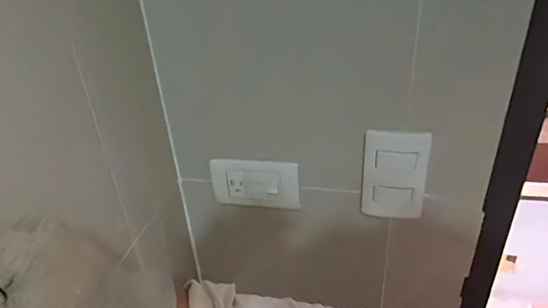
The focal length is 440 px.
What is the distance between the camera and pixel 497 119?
0.534 metres

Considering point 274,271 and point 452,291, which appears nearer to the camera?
point 452,291

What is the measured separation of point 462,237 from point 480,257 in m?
0.076

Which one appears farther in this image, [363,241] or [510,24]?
[363,241]

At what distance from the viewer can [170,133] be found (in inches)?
21.77

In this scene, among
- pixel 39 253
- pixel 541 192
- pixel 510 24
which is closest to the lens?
pixel 39 253

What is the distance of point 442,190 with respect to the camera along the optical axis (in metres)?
0.497

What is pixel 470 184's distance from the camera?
484 millimetres

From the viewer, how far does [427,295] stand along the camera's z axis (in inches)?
23.63

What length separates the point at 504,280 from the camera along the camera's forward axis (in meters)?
1.702

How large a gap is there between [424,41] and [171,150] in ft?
1.068

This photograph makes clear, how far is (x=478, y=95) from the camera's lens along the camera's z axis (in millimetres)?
500

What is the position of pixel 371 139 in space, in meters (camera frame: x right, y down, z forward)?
(0.106, -0.015, 0.485)

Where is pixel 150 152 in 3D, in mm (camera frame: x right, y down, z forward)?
(-161, -1, 563)

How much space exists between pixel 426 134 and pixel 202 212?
320 mm

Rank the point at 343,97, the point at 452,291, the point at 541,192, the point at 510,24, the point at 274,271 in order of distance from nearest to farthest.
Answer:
the point at 510,24
the point at 343,97
the point at 452,291
the point at 274,271
the point at 541,192

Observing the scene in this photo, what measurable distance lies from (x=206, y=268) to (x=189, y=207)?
126 mm

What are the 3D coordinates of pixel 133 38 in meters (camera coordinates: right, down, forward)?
(-0.159, -0.129, 0.495)

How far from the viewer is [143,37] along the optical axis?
49.3cm

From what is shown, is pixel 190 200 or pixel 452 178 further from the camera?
pixel 190 200

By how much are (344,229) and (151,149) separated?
278 millimetres

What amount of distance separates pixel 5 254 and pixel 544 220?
1.605 meters

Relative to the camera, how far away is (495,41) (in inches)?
15.13
